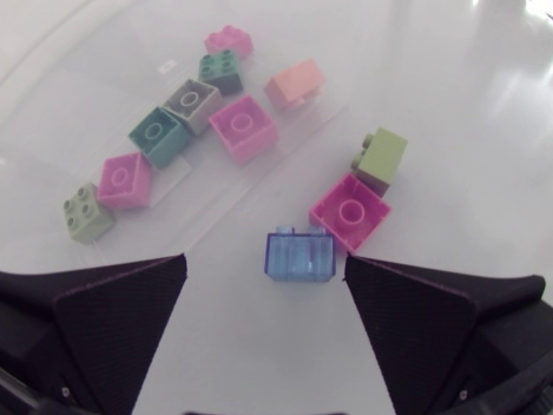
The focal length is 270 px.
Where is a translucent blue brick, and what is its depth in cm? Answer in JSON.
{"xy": [300, 256], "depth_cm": 11.7}
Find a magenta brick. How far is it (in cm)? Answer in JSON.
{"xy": [349, 212], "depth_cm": 13.3}
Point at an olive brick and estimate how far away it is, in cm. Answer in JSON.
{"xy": [381, 155], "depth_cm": 12.9}
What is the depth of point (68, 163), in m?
0.21
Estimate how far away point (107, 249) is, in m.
0.16
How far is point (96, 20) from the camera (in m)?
0.33
